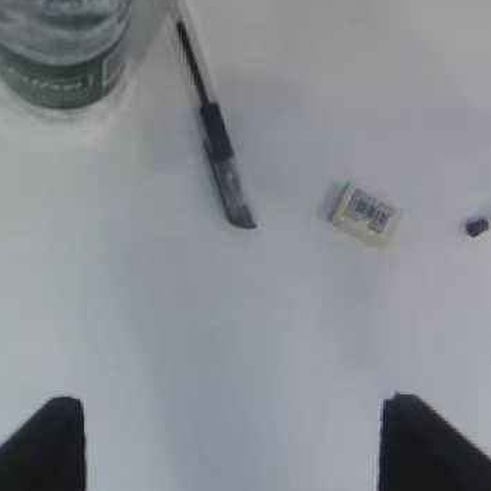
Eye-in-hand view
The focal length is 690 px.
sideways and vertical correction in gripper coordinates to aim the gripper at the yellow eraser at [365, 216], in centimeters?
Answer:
right 7.1 centimeters, down 3.2 centimeters
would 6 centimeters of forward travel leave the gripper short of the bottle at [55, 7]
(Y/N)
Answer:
Y
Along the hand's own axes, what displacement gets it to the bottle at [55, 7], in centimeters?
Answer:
left 5.9 centimeters, up 7.0 centimeters, forward 14.5 centimeters
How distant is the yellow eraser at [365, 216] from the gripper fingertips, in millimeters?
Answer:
255 millimeters
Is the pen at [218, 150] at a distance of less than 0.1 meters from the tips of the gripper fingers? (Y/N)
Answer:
N
